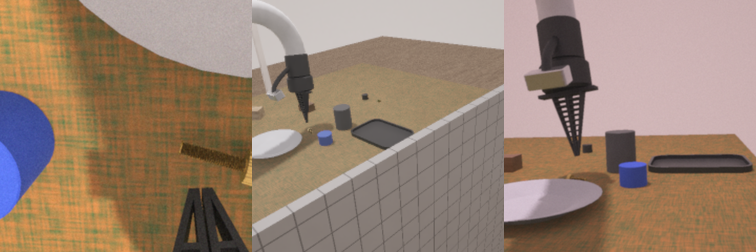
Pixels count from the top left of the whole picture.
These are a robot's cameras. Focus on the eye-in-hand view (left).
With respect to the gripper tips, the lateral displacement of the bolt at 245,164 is 22mm right.
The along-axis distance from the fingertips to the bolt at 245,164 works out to 34mm.
